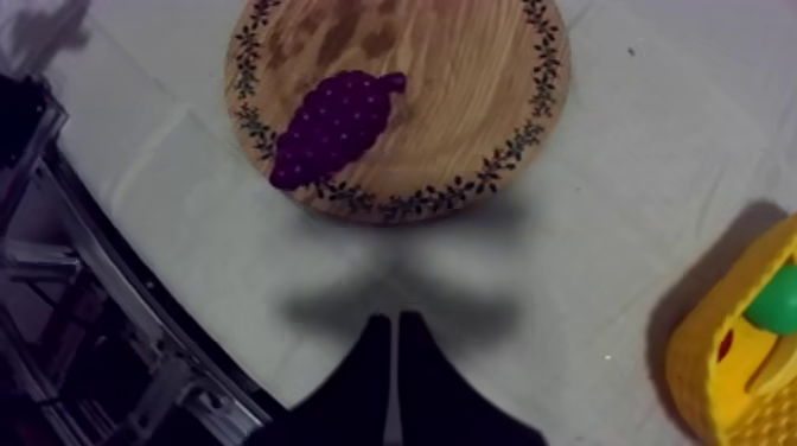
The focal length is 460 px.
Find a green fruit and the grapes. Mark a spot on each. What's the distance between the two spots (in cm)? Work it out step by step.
Green fruit: at (778, 297), depth: about 29.2 cm
Grapes: at (331, 122), depth: about 33.3 cm
Offset across the image: about 39.0 cm
Depth offset = 33.3 - 29.2 = 4.1 cm
Total distance = sqrt(offset across the image^2 + depth offset^2) = sqrt(39.0^2 + 4.1^2) = 39.2 cm
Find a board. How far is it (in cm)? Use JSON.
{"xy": [474, 72], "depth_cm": 37.3}
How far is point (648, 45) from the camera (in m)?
0.371
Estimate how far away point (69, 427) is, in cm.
35.7
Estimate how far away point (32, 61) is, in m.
0.423
